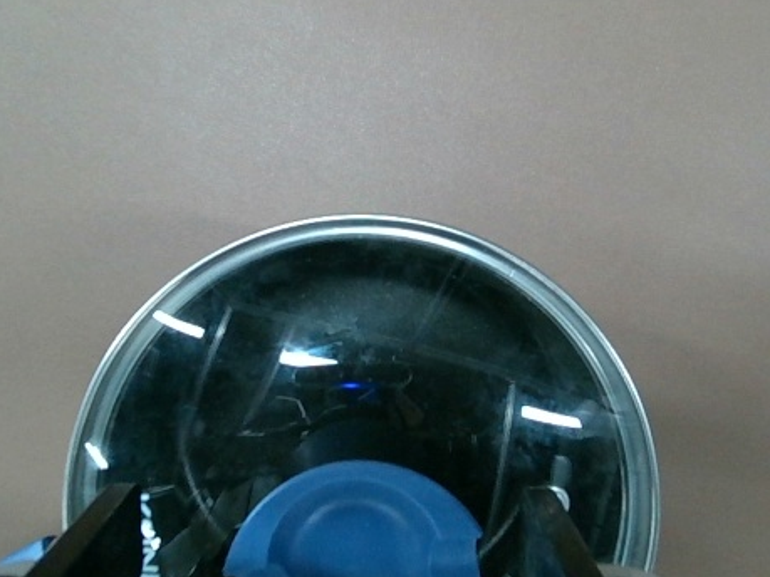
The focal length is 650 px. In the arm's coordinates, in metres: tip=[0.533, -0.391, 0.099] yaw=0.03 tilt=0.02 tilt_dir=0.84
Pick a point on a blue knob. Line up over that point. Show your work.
Blue knob: at (356, 559)
Where the gripper would land: (333, 501)
Gap right in the image ≈ 0.006 m
Gap up in the image ≈ -0.002 m
Image right, in the arm's axes = (cos(yaw), sin(yaw)) = (cos(0.03), sin(0.03)) = (1.000, 0.030)
Image up, in the arm's axes = (-sin(yaw), cos(yaw)) = (-0.030, 1.000)
Move = gap right · image right + gap up · image up = 0.006 · (1.000, 0.030) + (-0.002) · (-0.030, 1.000) = (0.006, -0.002) m
Target = tip + move = (0.533, -0.391) + (0.006, -0.002) = (0.539, -0.393) m
Distance to move = √(0.006² + (-0.002)²) = 0.006 m
Already lined up (within 0.02 m)? 0.006 < 0.02, so yes
